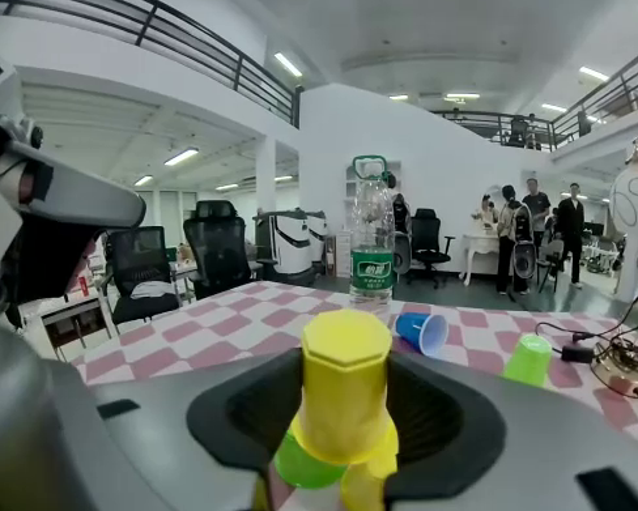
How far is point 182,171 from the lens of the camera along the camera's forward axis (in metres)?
4.657

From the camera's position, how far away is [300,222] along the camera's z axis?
2.675 metres

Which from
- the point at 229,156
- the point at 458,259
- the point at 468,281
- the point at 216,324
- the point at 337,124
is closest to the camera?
the point at 216,324

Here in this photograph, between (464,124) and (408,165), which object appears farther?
(464,124)

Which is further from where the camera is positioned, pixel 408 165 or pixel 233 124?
pixel 408 165

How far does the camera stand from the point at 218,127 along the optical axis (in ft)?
9.531

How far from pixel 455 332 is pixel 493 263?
3278 millimetres

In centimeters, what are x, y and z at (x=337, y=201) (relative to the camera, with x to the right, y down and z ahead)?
(32.2, -94.8, 340.8)

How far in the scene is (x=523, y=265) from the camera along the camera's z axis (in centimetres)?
181.9

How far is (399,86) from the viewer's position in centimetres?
532.4

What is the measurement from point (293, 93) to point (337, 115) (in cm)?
130.0

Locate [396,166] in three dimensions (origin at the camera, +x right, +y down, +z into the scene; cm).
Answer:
(119.9, -141.8, 281.1)

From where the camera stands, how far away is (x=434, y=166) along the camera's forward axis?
2.649 m

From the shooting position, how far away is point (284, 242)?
2.592m

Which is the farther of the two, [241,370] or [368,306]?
[368,306]

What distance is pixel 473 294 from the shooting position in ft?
6.900

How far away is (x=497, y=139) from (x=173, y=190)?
358.78 inches

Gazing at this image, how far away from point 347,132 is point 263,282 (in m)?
3.414

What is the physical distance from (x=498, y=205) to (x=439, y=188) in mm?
1014

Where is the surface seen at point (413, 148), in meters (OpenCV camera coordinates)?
(1.484, -1.748, 2.728)

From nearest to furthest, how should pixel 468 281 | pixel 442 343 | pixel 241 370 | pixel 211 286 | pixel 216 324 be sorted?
pixel 241 370, pixel 442 343, pixel 216 324, pixel 211 286, pixel 468 281

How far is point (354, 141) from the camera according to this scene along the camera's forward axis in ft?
10.240

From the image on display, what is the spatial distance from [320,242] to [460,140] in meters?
2.856
